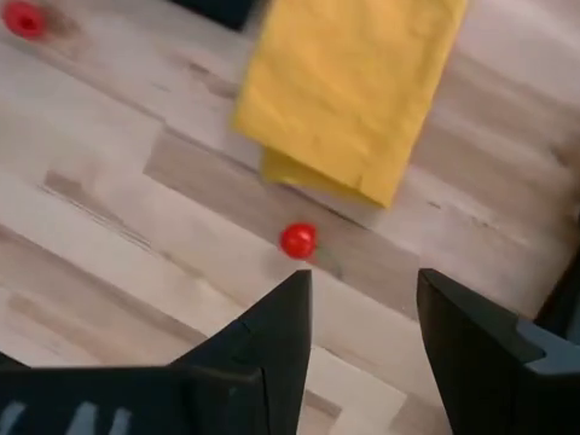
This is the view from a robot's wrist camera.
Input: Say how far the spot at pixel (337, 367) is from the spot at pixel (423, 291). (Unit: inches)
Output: 9.2 in
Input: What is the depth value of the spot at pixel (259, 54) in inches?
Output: 10.4 in
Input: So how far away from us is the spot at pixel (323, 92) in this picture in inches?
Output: 10.4 in
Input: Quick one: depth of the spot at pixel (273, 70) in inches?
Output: 10.4 in
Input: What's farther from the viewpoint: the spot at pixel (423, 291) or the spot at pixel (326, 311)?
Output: the spot at pixel (326, 311)
